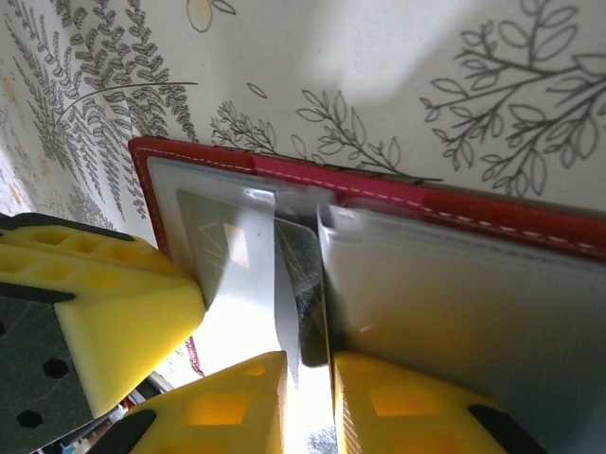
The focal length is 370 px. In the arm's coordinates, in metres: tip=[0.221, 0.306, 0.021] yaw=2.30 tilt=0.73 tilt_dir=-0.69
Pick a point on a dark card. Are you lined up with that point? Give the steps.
Dark card: pixel (305, 274)
Going straight down, the gripper lands at: (312, 365)
Error right in the picture: about -0.002 m
Error up in the picture: about 0.027 m
Picture right, in the arm's axes = (cos(yaw), sin(yaw)) = (cos(2.30), sin(2.30)) = (-0.666, 0.746)
Picture up, in the arm's axes = (-sin(yaw), cos(yaw)) = (-0.746, -0.666)
Move = error right * picture right + error up * picture up = -0.002 * (-0.666, 0.746) + 0.027 * (-0.746, -0.666) = (-0.019, -0.019) m
New position = tip + move = (0.221, 0.306) + (-0.019, -0.019) = (0.202, 0.287) m
Distance to move = sqrt((-0.019)^2 + (-0.019)^2) = 0.027 m
Lined up (within 0.02 m)? 0.027 >= 0.02, so no
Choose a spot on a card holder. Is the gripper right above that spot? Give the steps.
Card holder: pixel (511, 222)
Going straight down, the gripper lands at: (312, 365)
Error right in the picture: about 0.033 m
Error up in the picture: about 0.051 m
Picture right, in the arm's axes = (cos(yaw), sin(yaw)) = (cos(2.30), sin(2.30)) = (-0.666, 0.746)
Picture up, in the arm's axes = (-sin(yaw), cos(yaw)) = (-0.746, -0.666)
Move = error right * picture right + error up * picture up = 0.033 * (-0.666, 0.746) + 0.051 * (-0.746, -0.666) = (-0.060, -0.009) m
New position = tip + move = (0.221, 0.306) + (-0.060, -0.009) = (0.161, 0.297) m
Distance to move = sqrt((-0.060)^2 + (-0.009)^2) = 0.061 m
Lined up (within 0.02 m)? 0.061 >= 0.02, so no
